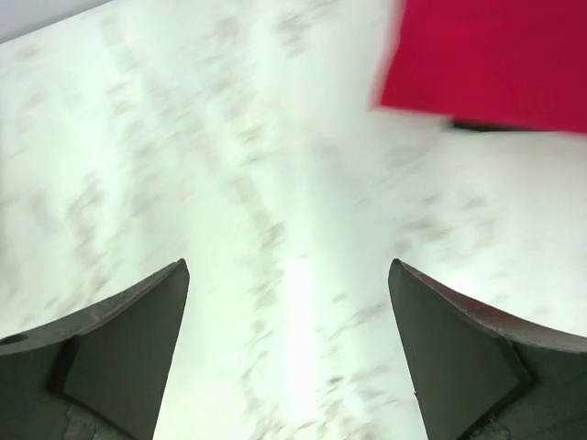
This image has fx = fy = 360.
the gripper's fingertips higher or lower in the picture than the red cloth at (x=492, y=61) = Lower.
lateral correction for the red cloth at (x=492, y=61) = Right.
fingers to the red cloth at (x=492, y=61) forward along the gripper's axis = 8in.
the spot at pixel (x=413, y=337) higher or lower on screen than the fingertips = Lower.
